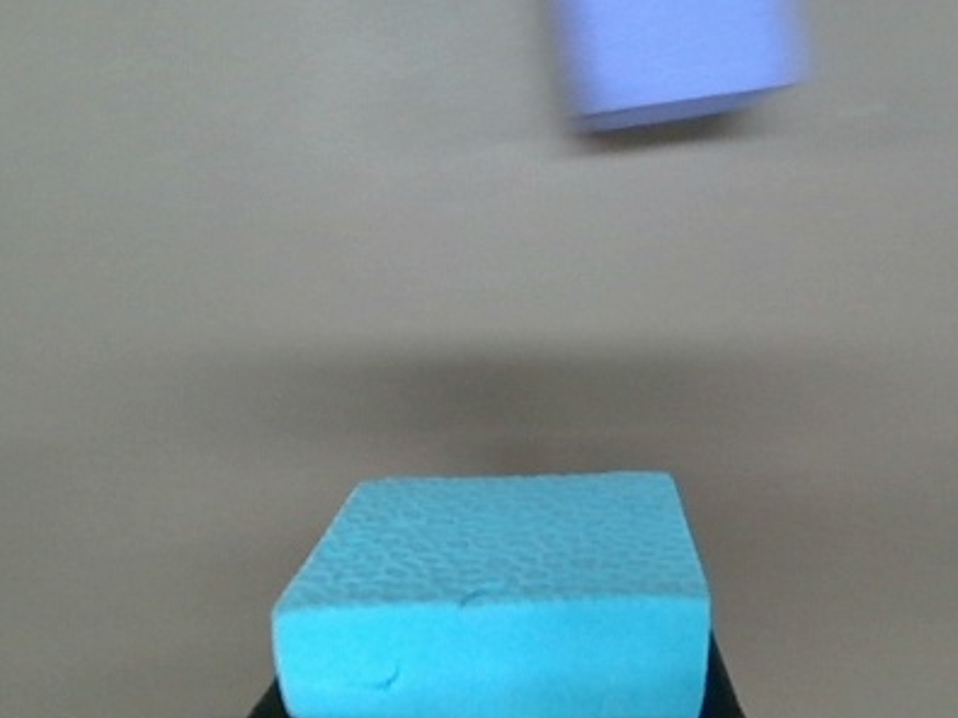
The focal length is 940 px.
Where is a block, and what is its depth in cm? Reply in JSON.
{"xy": [491, 641], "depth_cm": 12.4}
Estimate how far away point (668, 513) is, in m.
0.15
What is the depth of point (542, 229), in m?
0.32
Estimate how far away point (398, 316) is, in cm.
32.5
